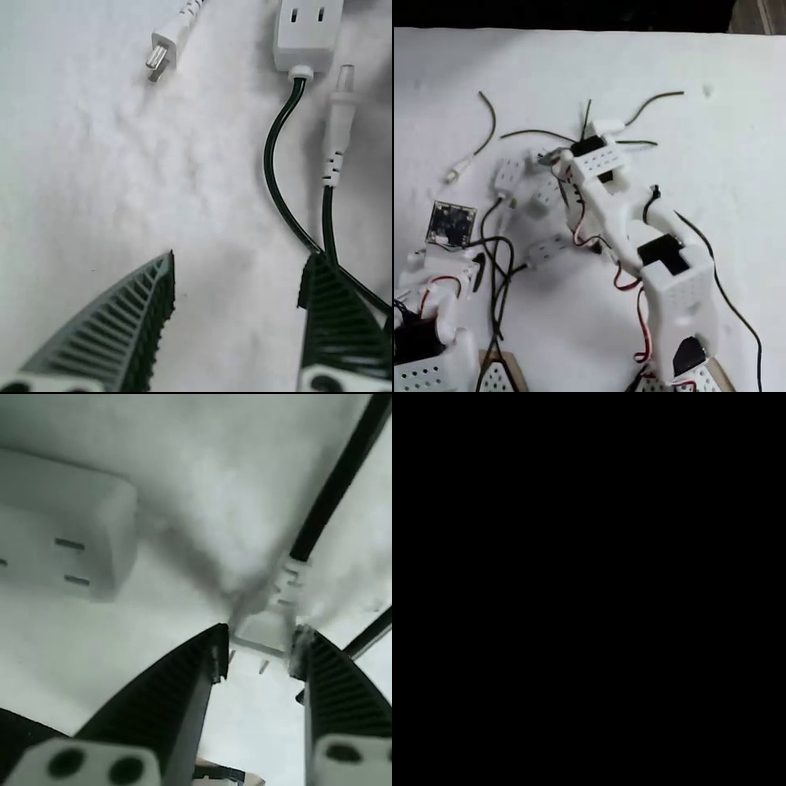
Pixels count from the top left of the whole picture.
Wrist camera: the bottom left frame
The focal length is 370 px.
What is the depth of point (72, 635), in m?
0.157
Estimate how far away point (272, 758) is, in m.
0.225
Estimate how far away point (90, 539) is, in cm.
9.1
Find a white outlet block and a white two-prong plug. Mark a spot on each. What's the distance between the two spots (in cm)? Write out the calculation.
White outlet block: pixel (50, 532), depth ≈ 9.1 cm
White two-prong plug: pixel (269, 624), depth ≈ 12.2 cm
Offset across the image ≈ 6.1 cm
Depth offset = 12.2 - 9.1 = 3.1 cm
Total distance = √(offset across the image² + depth offset²) = √(6.1² + 3.1²) = 6.8 cm
